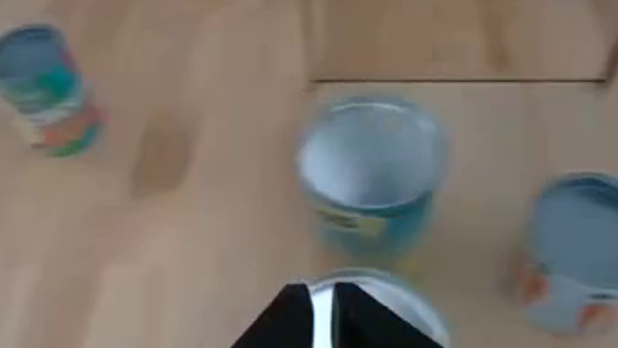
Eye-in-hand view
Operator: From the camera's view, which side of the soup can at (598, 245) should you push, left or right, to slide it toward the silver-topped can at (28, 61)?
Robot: right
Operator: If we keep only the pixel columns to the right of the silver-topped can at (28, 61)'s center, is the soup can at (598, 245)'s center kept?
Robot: yes
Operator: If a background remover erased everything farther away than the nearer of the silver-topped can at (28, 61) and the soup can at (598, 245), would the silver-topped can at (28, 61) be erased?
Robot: yes
